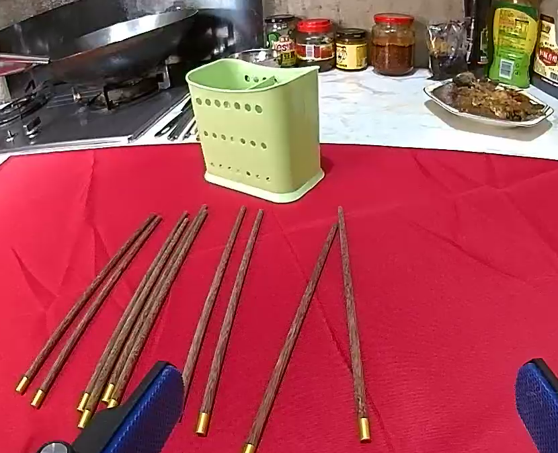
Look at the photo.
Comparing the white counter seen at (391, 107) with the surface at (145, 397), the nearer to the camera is the surface at (145, 397).
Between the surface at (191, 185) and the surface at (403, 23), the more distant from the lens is the surface at (403, 23).
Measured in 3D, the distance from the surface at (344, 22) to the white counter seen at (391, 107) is 32 centimeters.
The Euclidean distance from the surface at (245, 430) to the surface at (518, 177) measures 43 centimeters.
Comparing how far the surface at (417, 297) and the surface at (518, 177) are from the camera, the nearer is the surface at (417, 297).
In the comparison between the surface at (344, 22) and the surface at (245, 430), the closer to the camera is the surface at (245, 430).
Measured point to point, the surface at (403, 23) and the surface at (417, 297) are 65 centimeters apart.
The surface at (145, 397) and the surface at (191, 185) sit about 43 centimeters from each other.
